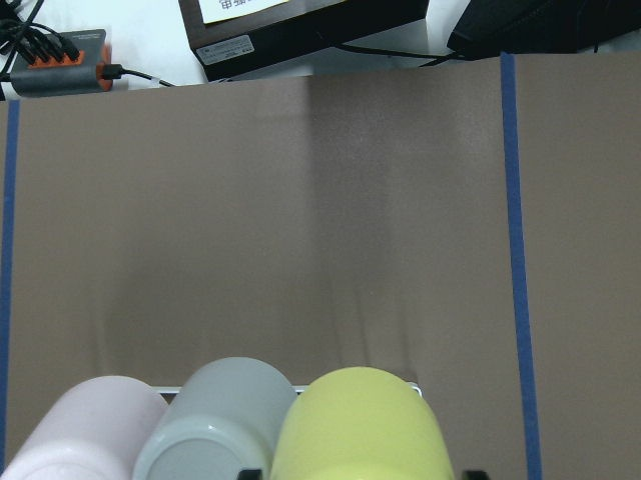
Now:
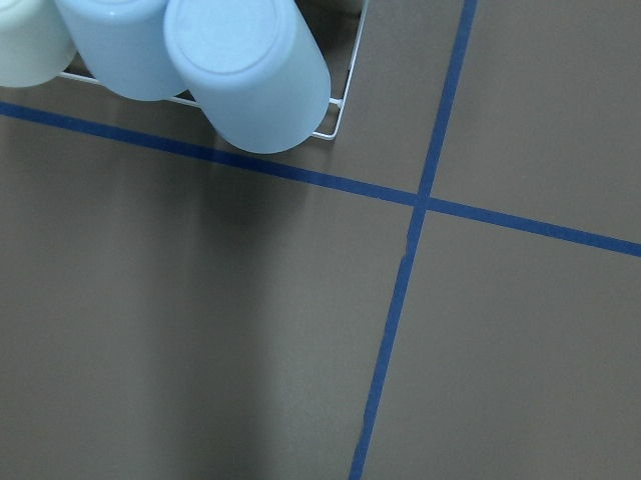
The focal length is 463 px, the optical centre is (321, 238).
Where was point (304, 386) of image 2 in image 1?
out of view
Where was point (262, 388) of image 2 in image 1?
out of view
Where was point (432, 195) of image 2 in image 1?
out of view
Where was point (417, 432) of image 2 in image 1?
out of view
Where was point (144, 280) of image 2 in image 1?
out of view
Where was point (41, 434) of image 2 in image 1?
out of view
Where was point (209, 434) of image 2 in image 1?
out of view
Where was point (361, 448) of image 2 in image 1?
out of view
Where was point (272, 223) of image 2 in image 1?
out of view
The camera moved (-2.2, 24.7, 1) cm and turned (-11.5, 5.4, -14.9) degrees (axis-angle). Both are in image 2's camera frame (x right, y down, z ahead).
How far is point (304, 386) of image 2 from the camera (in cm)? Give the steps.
Same point in image 1: out of view, so can't triangulate
Estimated depth ≈ 37.0 cm
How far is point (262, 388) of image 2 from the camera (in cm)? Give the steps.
Same point in image 1: out of view, so can't triangulate
Estimated depth ≈ 37.0 cm
